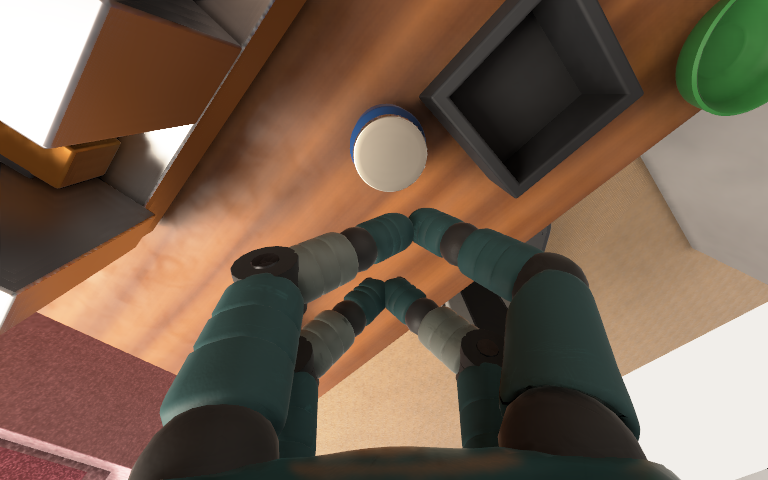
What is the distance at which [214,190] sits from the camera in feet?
0.869

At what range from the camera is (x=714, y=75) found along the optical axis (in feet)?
0.748

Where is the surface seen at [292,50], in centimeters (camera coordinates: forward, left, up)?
(21.6, 7.1, 14.6)

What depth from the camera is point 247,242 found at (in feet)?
0.957

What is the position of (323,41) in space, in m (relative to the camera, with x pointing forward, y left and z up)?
(0.214, 0.046, 0.152)

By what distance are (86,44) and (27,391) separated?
969 mm

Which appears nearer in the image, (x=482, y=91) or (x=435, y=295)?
(x=482, y=91)

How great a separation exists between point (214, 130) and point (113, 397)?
892 mm

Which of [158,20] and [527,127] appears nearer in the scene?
[158,20]

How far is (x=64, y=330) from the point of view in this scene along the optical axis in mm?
734

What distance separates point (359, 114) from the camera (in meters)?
0.239

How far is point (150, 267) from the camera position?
0.302 metres

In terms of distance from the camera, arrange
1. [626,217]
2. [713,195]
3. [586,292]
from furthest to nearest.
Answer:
[626,217], [713,195], [586,292]

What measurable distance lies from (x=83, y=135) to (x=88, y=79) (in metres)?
0.028

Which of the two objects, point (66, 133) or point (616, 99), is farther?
point (616, 99)

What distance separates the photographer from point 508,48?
0.205 m

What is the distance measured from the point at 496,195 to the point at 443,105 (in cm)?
12.8

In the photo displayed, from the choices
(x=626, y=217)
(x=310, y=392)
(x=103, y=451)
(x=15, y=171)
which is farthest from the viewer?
(x=626, y=217)

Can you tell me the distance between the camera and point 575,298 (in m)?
0.060

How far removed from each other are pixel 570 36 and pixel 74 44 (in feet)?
0.820

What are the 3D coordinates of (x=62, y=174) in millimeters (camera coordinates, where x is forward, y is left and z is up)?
(166, 191, 39)

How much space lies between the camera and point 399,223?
103 mm
